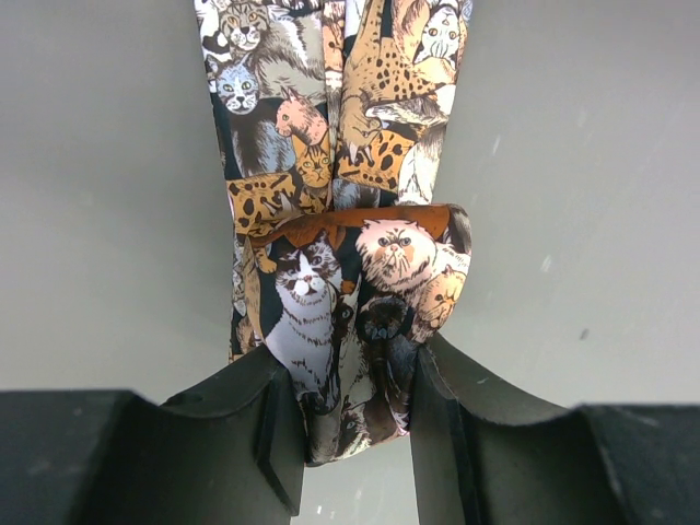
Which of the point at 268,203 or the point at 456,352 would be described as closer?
the point at 456,352

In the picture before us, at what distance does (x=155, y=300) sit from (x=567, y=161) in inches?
5.95

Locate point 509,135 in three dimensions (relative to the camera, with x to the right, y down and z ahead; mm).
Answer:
(47, -40, 131)

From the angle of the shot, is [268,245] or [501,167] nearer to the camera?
[268,245]

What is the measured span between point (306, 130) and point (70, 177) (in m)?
0.087

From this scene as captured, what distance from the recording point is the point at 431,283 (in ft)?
0.332

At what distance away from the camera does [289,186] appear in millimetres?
123

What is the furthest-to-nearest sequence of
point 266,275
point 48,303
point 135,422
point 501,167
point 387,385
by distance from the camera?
point 48,303 > point 501,167 > point 387,385 > point 266,275 > point 135,422

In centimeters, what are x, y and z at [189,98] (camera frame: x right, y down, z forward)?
(-5.2, -5.1, 13.2)

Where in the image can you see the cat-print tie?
[350,295]

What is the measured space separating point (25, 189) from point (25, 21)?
0.053 meters

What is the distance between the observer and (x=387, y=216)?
3.93 inches

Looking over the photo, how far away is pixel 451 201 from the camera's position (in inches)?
5.52

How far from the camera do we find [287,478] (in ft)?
0.310

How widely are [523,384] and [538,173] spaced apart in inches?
3.19

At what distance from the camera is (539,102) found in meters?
0.128

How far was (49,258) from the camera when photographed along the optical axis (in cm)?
15.6

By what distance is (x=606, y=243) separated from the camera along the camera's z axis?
0.142 metres
